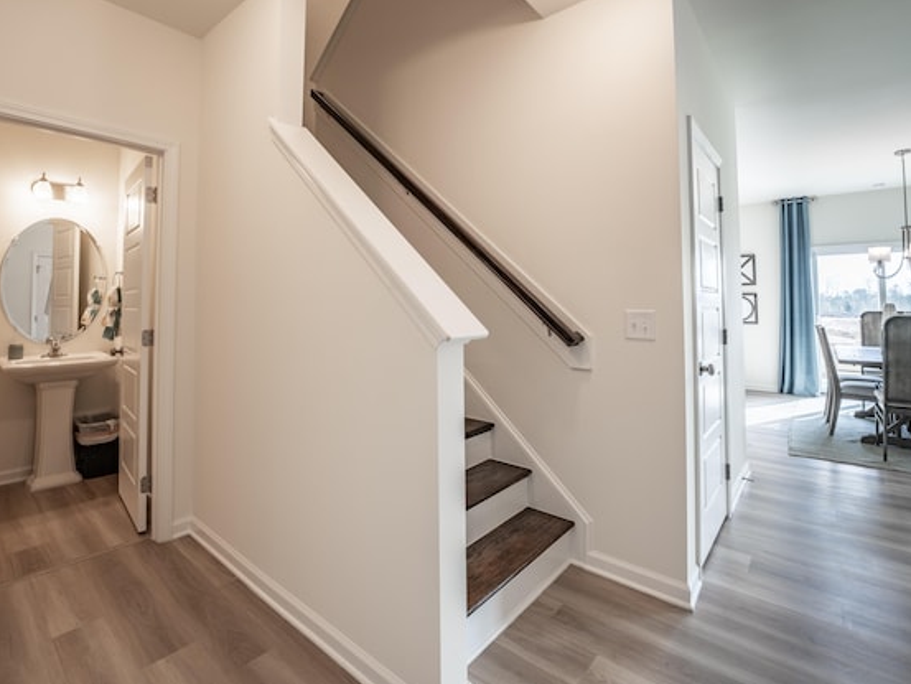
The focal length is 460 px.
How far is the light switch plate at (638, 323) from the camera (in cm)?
199.6
